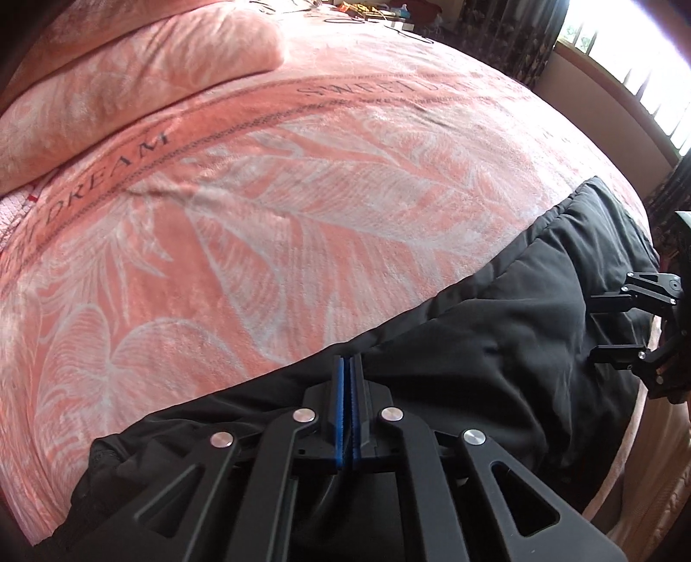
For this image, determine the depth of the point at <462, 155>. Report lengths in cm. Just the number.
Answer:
24.3
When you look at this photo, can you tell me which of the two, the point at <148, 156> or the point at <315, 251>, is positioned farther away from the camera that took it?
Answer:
point at <148, 156>
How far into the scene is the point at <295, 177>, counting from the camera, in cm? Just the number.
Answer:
19.9
